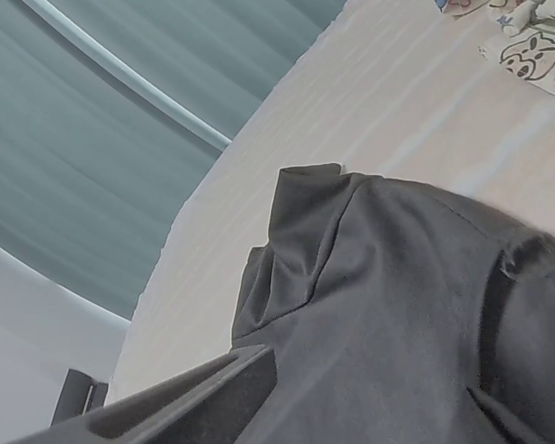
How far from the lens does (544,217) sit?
0.119 meters

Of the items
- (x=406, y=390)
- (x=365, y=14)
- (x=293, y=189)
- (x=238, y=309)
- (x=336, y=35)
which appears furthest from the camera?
(x=336, y=35)

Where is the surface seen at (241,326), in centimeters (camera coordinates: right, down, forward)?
(-3.2, 8.4, 31.0)

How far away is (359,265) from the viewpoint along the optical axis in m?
0.210

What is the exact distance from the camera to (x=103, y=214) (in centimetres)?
203.3

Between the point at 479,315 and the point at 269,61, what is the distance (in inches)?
58.77

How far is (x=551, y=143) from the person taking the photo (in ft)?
0.423

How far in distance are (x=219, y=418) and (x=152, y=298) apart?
1.021 metres

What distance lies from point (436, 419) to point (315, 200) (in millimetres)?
182

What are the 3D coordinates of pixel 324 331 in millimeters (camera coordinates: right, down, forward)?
(25, 65, 220)

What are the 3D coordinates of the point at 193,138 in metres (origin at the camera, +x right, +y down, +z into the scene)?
(-0.387, -0.363, 1.701)

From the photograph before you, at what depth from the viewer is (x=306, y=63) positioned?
923 millimetres

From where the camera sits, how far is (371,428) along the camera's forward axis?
15.1 centimetres

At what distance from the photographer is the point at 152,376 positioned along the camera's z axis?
2.017ft

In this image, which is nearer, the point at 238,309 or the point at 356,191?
the point at 356,191

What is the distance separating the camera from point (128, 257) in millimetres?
2213

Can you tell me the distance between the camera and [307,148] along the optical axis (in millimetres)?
463

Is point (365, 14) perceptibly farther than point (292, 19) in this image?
No

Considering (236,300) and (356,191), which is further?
(236,300)

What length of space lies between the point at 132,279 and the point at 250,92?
1.396 metres

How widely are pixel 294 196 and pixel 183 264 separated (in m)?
0.613

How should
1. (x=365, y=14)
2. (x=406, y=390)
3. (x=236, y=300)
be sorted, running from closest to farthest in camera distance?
1. (x=406, y=390)
2. (x=236, y=300)
3. (x=365, y=14)

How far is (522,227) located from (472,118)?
10.3 centimetres
